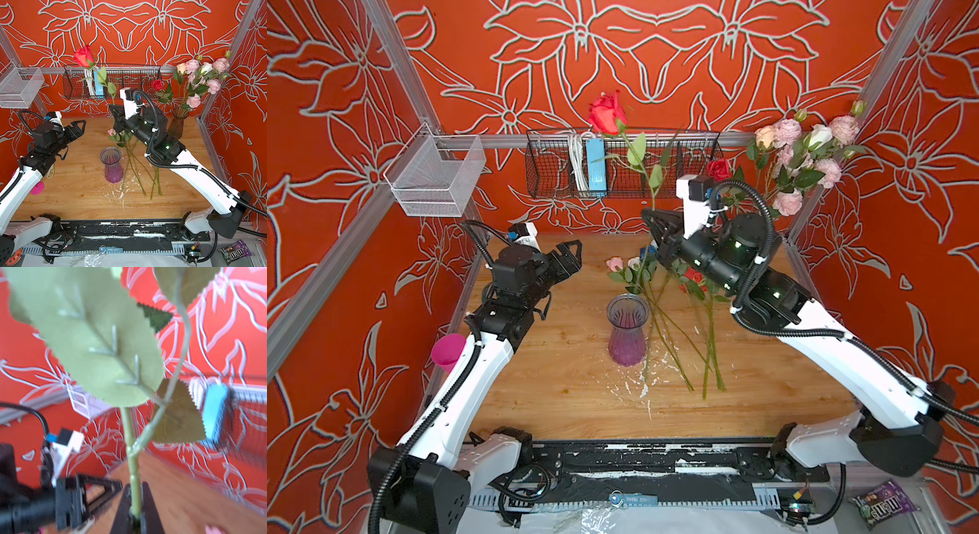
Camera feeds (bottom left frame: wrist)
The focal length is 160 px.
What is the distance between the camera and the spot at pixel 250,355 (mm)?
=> 416 millimeters
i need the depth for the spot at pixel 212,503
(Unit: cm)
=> 58.6 centimeters
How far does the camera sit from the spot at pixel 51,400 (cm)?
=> 60.6 centimeters
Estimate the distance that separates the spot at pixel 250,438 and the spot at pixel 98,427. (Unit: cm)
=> 60.0 centimeters
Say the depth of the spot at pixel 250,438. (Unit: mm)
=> 497 millimeters
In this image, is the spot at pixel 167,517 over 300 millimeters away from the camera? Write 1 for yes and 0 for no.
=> 1
